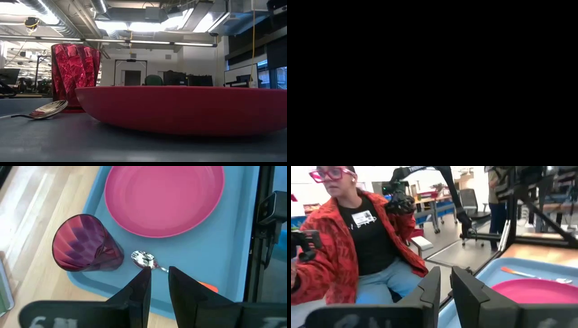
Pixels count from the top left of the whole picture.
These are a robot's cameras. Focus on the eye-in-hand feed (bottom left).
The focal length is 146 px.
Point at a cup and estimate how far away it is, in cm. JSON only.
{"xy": [83, 243], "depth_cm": 27.1}
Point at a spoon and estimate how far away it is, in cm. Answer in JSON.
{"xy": [148, 260], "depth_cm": 29.9}
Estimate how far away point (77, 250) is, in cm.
26.3
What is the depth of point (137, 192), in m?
0.355
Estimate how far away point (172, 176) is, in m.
0.347
